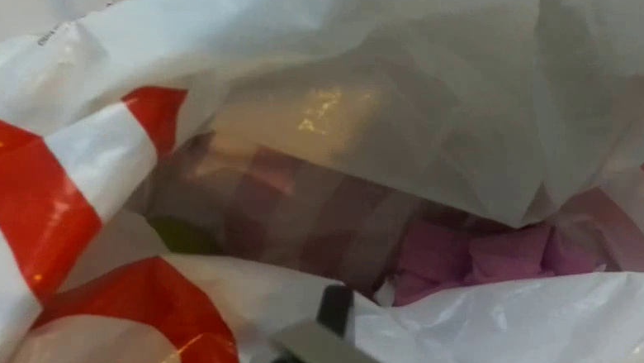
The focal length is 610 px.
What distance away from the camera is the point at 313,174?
0.314m

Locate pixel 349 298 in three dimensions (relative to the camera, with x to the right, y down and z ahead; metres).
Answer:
(0.007, 0.028, 0.145)

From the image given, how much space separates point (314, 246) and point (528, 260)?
11.4 centimetres

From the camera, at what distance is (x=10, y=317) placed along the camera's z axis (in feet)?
0.528

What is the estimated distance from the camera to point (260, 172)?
0.321 m

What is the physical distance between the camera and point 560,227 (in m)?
0.289

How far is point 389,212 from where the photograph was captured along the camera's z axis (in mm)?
314

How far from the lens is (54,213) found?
165mm

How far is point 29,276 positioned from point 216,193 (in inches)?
6.68

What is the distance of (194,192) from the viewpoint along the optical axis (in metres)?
0.329

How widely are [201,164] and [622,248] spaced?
0.218 m

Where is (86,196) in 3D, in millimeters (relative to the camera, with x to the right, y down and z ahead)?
(-60, 4, 167)

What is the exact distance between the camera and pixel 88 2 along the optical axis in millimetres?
309

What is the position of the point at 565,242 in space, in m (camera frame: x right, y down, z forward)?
(0.121, 0.030, 0.289)

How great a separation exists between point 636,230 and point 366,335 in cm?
14.5

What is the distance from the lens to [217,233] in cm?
33.8
